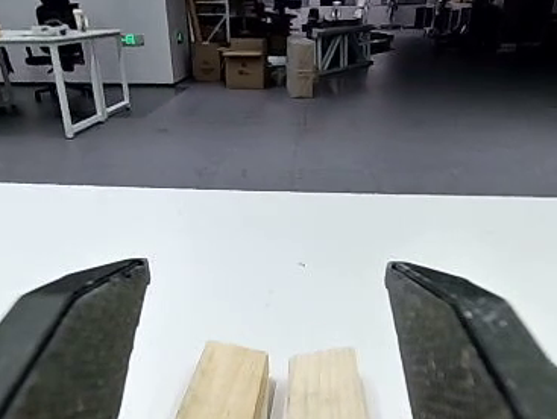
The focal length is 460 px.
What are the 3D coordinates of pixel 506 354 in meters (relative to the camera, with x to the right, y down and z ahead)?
(0.031, 0.019, 0.060)

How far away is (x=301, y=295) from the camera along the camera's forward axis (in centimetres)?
32.2

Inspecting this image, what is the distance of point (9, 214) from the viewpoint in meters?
0.448

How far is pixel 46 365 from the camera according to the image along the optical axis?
0.060m

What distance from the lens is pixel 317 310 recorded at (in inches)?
12.08

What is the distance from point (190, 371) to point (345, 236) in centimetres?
20.0

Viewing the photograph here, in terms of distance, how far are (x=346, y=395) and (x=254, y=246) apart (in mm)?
196

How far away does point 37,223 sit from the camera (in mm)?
429

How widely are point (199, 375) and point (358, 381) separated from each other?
0.077 meters

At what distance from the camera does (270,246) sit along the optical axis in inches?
15.25

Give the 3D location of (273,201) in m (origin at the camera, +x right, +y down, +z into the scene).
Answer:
(-0.005, -0.008, 0.479)

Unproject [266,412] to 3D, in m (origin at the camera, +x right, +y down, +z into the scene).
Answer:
(-0.006, 0.100, 0.218)

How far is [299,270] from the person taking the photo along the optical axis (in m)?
0.353

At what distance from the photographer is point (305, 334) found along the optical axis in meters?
0.283

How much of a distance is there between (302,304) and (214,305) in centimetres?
6.1

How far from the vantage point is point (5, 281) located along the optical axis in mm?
340
